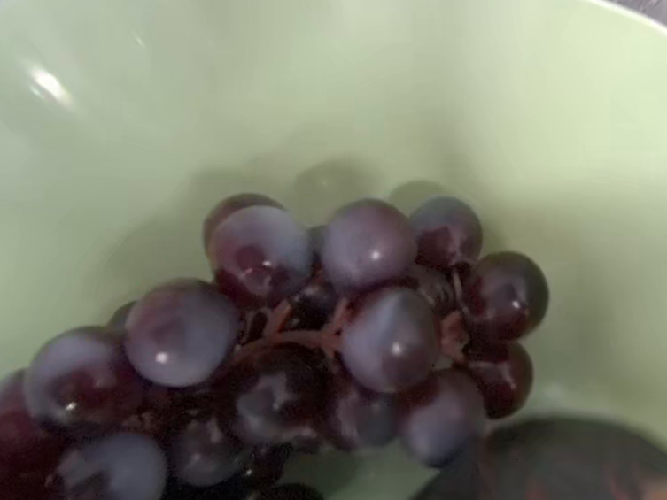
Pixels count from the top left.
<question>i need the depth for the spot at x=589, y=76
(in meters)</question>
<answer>Looks like 0.094 metres.</answer>
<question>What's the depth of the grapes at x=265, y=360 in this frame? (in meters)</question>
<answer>About 0.131 metres.</answer>
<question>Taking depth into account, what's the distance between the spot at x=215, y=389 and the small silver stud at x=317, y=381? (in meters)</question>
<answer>I can't find the small silver stud in this picture.</answer>
